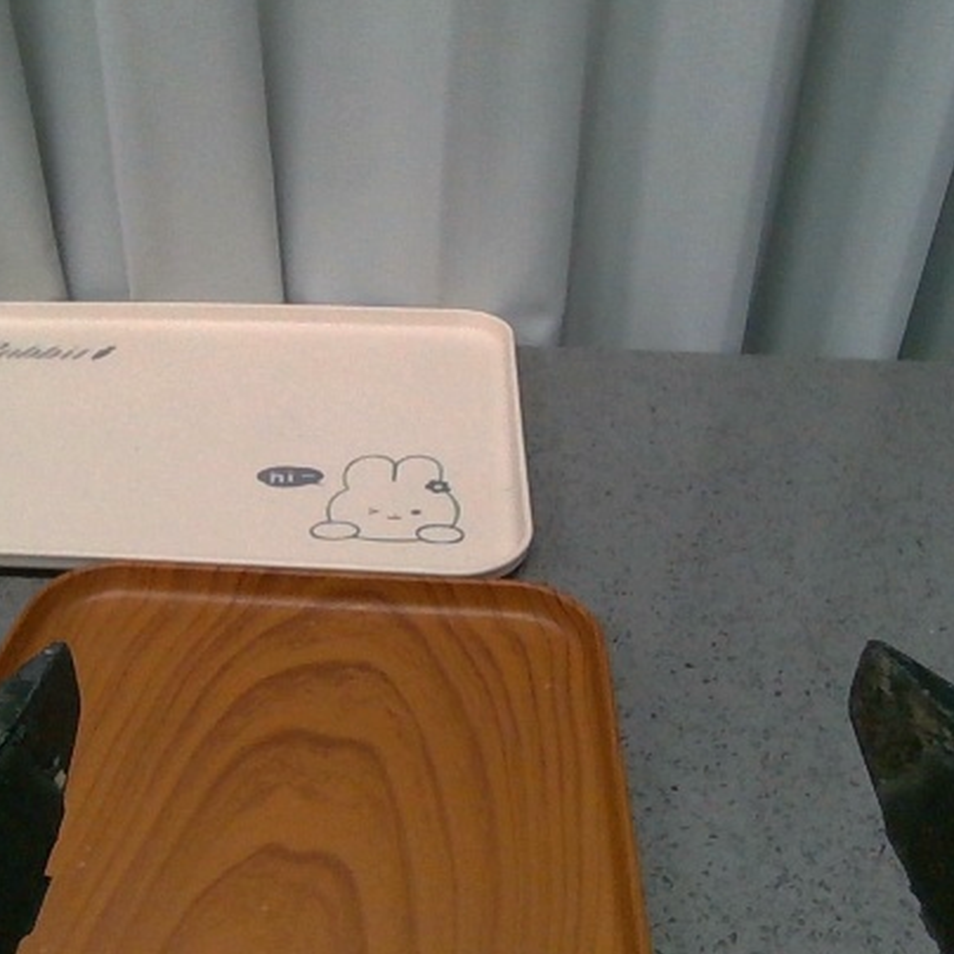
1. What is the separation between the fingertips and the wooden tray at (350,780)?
0.229m
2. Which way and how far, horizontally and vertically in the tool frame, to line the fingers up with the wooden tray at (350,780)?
left 0.015m, down 0.181m
